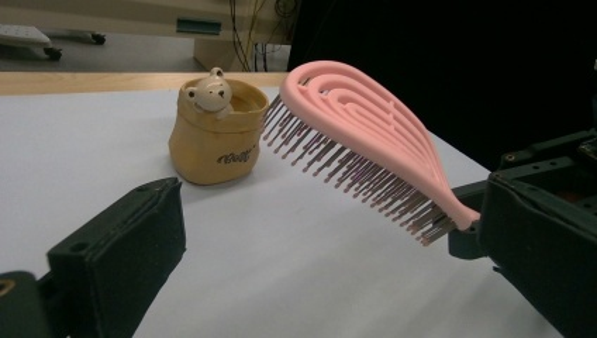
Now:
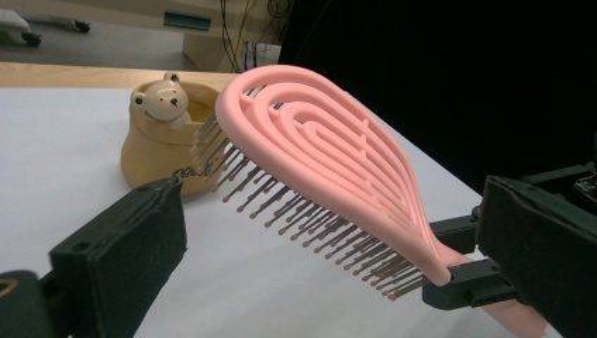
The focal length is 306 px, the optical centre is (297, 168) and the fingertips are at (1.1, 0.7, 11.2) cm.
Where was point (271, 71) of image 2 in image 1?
[316, 65]
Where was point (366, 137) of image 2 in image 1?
[393, 115]
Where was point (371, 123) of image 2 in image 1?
[395, 103]
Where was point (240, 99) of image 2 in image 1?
[297, 87]
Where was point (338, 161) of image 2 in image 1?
[376, 131]
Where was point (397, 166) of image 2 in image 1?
[419, 138]
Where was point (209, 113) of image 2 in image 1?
[243, 106]
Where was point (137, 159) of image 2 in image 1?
[186, 148]
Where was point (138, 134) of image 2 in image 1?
[187, 125]
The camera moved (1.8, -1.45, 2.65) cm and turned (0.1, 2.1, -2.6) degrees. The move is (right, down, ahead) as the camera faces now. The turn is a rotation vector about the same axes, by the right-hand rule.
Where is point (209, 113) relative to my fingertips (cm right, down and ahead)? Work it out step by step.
In image 1: (243, 106)
Lens distortion: small
Without the rotation = (243, 106) rotated by (-0.1, -2.1, 2.6) degrees = (234, 103)
Shift in x = 234 − 209 = 25 px
Pixels from centre = 234 − 297 = -63 px
Depth = (focal length × move right − pixels from centre × move ahead) / shift = (306 × 1.8 − (-63) × 2.65) / 25 = (550.8 − (-166.95)) / 25 = 717.75 / 25 = 28.7 cm
Right of the camera = (x − centre x) × depth / focal length = (209 − 297) × 28.7 / 306 = -8.3 cm
Down from the camera = (y − centre y) × depth / focal length = (113 − 168) × 28.7 / 306 = -5.2 cm
From the fingertips = (right, down, depth) − fingertips = (-8.3, -5.2, 28.7) − (1.1, 0.7, 11.2) = (-9.4, -5.9, 17.5) cm
Between the fingers? no
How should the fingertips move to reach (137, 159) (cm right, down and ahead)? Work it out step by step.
In image 1: (186, 148)
Lens distortion: small
Without the rotation = (186, 148) rotated by (-0.1, -2.1, 2.6) degrees = (174, 143)
Shift in x = 174 − 137 = 37 px
Pixels from centre = 174 − 297 = -123 px
Depth = (focal length × move right − pixels from centre × move ahead) / shift = (306 × 1.8 − (-123) × 2.65) / 37 = (550.8 − (-325.95)) / 37 = 876.75 / 37 = 23.7 cm
Right of the camera = (x − centre x) × depth / focal length = (137 − 297) × 23.7 / 306 = -12.4 cm
Down from the camera = (y − centre y) × depth / focal length = (159 − 168) × 23.7 / 306 = -0.7 cm
From the fingertips = (right, down, depth) − fingertips = (-12.4, -0.7, 23.7) − (1.1, 0.7, 11.2) = (-13.5, -1.4, 12.5) cm
Between the fingers? no
